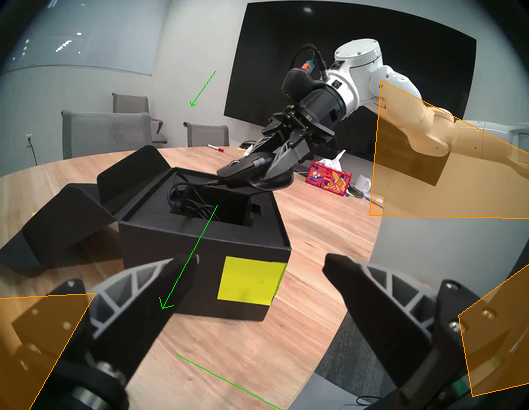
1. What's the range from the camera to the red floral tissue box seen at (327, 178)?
3.6 feet.
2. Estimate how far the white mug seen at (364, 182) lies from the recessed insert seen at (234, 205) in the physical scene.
3.6 feet.
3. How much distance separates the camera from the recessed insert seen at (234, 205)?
1.3 feet.
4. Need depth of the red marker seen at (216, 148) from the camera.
4.4 feet.
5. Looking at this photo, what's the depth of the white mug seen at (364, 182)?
4.1 feet.
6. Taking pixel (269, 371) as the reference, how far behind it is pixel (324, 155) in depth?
3.7 feet.
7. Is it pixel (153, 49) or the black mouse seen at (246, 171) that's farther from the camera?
Pixel (153, 49).
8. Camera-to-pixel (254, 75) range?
4.8 feet.
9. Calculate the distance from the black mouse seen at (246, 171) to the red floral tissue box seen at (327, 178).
3.0 feet.
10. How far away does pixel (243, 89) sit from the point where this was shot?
5.1 feet.
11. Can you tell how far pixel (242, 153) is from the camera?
4.7 feet.
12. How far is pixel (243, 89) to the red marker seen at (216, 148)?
2.0 feet.
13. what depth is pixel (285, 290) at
1.3 feet.
